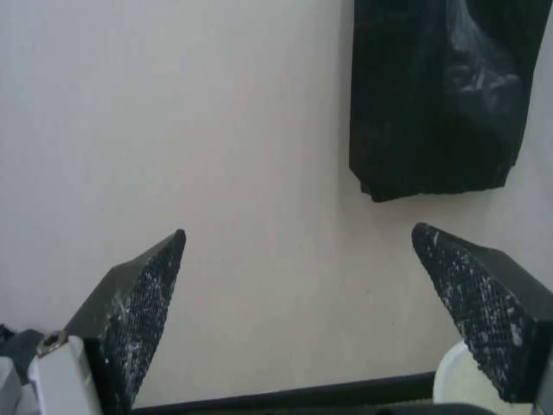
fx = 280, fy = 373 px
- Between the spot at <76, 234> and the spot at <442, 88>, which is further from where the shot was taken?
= spot at <76, 234>
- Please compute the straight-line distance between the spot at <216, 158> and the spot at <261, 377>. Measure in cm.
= 40.6
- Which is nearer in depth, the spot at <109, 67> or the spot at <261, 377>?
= spot at <109, 67>
